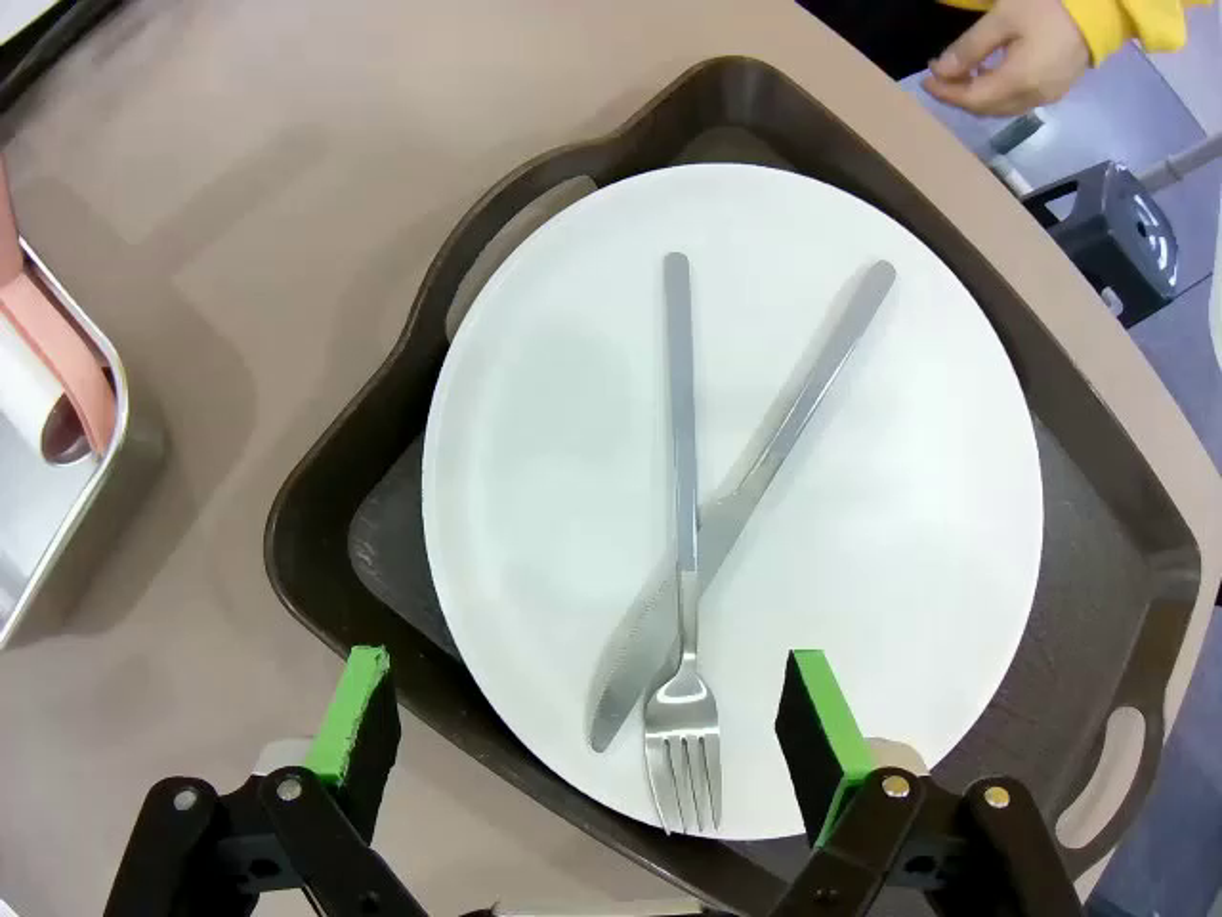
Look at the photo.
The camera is 24.6 cm above the work surface.
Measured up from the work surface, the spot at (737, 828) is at 2.1 cm.
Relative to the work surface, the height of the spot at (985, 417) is 1.7 cm.
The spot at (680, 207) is 2.0 cm above the work surface.
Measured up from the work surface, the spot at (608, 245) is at 1.9 cm.
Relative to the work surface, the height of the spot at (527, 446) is 1.6 cm.
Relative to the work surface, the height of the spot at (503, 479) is 1.7 cm.
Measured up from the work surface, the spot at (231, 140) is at 0.0 cm.
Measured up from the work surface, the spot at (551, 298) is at 2.0 cm.
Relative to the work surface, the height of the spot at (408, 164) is 0.0 cm.
